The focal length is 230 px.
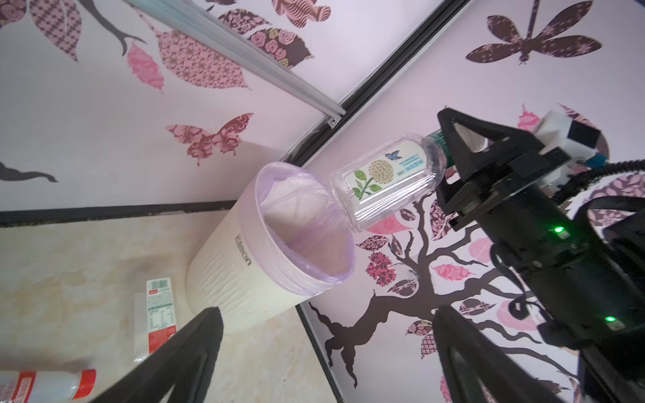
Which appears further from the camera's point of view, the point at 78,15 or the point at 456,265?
the point at 456,265

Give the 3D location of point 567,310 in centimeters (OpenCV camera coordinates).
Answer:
(18.3, 8.4, 17.1)

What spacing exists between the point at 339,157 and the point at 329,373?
59.7 cm

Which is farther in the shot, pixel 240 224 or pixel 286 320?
pixel 286 320

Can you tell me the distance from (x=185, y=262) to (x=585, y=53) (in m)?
0.908

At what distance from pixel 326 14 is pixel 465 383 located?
489 millimetres

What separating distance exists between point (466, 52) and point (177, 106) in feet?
2.064

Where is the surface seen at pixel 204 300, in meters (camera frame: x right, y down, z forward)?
(-0.241, 0.199, 0.446)

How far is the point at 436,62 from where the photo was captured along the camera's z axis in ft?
1.825

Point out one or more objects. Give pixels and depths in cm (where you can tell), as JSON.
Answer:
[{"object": "clear plastic bottle", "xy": [384, 181]}, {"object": "bin", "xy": [223, 265], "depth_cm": 39.9}]

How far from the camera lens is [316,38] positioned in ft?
1.435

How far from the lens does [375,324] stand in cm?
62.9

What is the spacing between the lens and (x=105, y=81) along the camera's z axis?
325 millimetres

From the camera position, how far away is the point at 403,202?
0.724ft

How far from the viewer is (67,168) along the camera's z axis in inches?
15.39

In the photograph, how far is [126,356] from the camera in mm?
371

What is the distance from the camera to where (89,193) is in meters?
0.446
